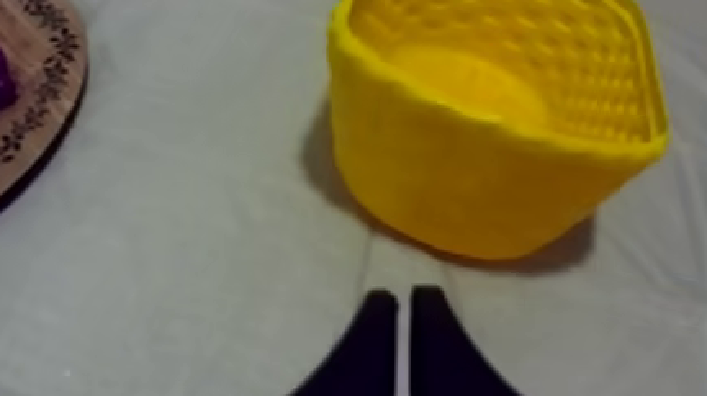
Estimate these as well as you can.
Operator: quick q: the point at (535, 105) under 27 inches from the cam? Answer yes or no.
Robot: yes
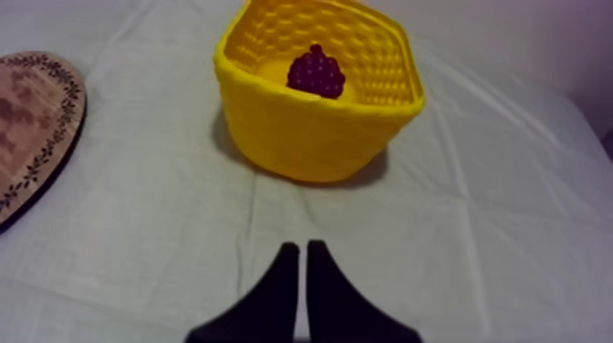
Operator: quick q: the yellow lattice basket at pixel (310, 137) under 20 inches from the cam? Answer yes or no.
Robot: yes
